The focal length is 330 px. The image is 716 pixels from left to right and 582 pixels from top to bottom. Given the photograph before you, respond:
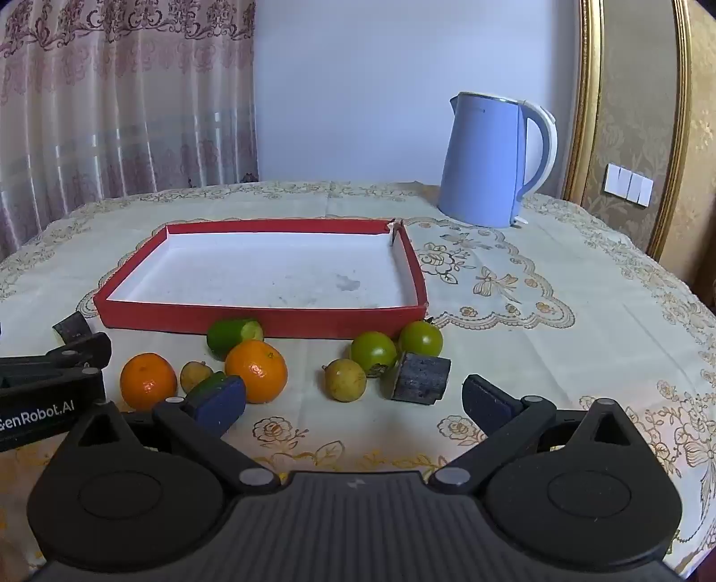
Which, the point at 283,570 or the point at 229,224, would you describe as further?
the point at 229,224

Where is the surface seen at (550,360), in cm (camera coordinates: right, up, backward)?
(17.4, -5.6, -25.9)

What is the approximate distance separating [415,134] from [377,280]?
2.965 ft

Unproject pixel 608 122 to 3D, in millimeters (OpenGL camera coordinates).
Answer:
(728, 503, -654)

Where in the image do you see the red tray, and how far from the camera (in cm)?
[328,322], 26.1 cm

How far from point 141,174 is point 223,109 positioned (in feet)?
1.504

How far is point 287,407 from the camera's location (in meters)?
0.215

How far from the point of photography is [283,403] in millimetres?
218

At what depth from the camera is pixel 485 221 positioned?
527 mm

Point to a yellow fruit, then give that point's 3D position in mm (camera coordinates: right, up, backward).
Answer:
[346, 379], at (-6, -53, -211)

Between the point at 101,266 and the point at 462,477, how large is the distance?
0.503 metres

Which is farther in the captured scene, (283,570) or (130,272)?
(130,272)

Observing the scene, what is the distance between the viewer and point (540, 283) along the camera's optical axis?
1.229ft

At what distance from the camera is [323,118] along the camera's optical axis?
113.5 cm

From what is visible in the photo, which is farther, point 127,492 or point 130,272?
point 130,272

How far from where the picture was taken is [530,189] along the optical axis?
48.4 cm

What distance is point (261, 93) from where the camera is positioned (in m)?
1.160

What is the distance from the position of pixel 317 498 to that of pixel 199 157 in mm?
1349

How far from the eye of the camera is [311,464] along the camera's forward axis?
17.3cm
